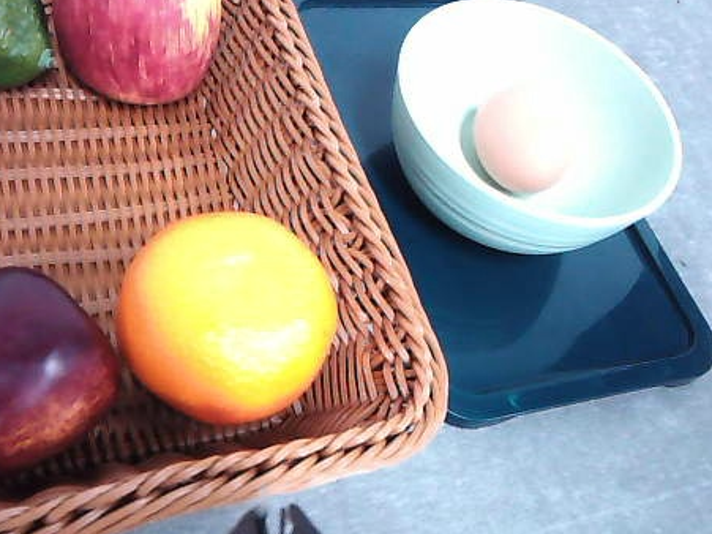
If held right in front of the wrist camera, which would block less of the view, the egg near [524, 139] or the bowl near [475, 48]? the egg
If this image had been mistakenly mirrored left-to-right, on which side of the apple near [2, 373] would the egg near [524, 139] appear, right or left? left
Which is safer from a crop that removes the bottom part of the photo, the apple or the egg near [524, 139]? the egg
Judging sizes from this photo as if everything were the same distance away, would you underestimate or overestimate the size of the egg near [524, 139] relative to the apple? underestimate
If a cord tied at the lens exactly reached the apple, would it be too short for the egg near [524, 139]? yes
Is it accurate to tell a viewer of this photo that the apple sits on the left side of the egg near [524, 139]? yes
